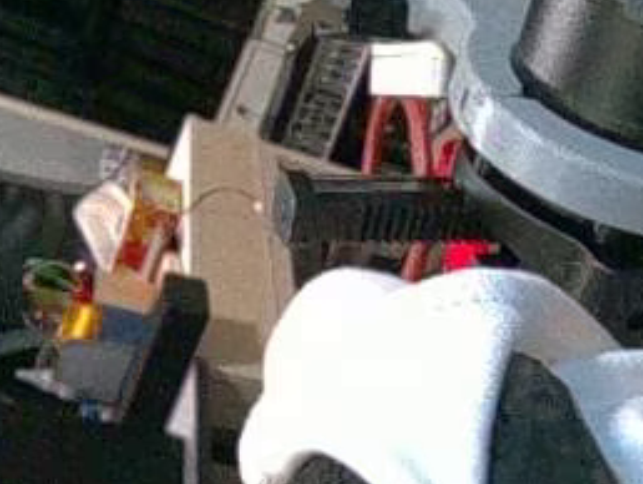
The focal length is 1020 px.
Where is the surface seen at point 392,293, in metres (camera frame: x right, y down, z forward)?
(0.007, 0.005, 0.100)

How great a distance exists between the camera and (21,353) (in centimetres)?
110.4

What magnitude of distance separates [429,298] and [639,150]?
90 mm

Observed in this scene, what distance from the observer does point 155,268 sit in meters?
1.226

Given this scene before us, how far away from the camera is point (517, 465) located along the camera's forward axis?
0.070 metres

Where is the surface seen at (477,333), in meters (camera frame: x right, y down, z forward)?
(0.013, 0.008, 0.086)

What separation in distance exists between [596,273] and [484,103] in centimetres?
3.5

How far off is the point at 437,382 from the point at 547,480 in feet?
0.045

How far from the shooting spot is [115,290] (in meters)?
1.165

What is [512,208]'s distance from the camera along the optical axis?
0.185m

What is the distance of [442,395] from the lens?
0.078 m

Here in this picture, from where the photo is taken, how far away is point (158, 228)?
4.095 feet

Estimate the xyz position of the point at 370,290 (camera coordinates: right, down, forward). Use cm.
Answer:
(0.5, 0.5, 10.4)

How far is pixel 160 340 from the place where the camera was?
1.014 metres

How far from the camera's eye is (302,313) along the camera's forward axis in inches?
4.19
